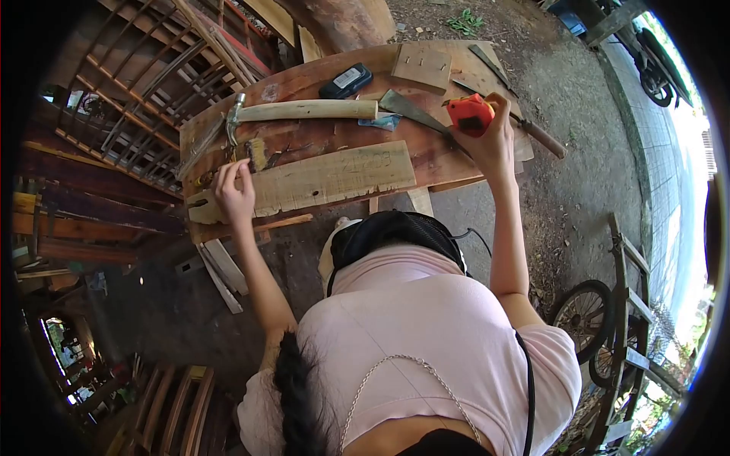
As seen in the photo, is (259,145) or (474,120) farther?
(259,145)

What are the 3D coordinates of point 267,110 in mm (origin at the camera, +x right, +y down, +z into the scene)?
(-196, -234, 374)

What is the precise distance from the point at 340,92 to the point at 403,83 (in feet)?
0.410

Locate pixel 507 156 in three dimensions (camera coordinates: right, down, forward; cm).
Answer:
(18.7, -10.1, 26.2)

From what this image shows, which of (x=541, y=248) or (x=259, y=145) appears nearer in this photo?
(x=259, y=145)

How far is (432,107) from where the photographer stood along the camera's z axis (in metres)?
0.392

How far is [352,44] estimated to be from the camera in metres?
0.922

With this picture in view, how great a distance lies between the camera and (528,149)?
1.271 ft

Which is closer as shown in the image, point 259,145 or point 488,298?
point 488,298

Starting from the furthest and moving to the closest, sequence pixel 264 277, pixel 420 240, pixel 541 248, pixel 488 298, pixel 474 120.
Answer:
pixel 541 248, pixel 420 240, pixel 264 277, pixel 474 120, pixel 488 298

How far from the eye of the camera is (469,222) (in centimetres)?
130.5

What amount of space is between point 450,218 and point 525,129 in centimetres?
93.0

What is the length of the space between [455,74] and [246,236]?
51.5 cm

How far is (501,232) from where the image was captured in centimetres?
30.7

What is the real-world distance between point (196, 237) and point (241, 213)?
230 millimetres

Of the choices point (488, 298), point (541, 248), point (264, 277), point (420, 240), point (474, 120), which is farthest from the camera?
point (541, 248)

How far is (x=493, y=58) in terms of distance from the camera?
363 millimetres

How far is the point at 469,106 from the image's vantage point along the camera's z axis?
265mm

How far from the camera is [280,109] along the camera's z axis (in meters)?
0.372

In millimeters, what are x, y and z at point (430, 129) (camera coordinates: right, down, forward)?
(115, -189, 392)

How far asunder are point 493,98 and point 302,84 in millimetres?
362

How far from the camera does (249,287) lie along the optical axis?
14.81 inches

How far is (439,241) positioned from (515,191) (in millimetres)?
168
